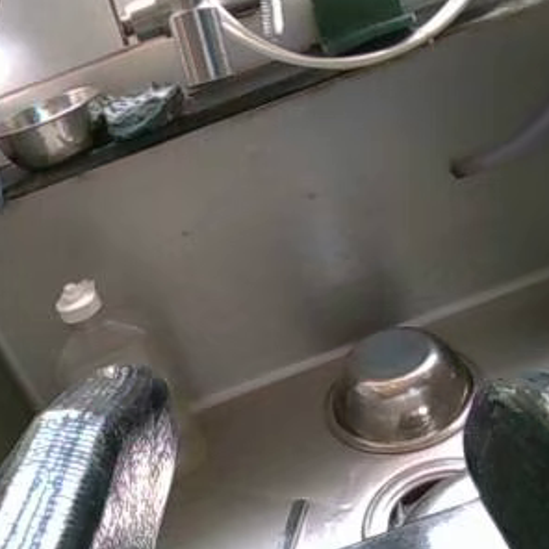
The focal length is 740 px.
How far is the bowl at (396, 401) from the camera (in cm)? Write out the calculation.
Actual size: about 10.2 cm
Edges: (373, 451), (429, 332)
Size in the image = sqrt((429 - 373)^2 + (451 - 332)^2) = 132 px
Depth = focal length * actual size / size in the image = 740 * 10.2 / 132 = 57.2 cm
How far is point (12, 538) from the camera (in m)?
0.061
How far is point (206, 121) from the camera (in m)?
0.525
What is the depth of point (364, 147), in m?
0.560
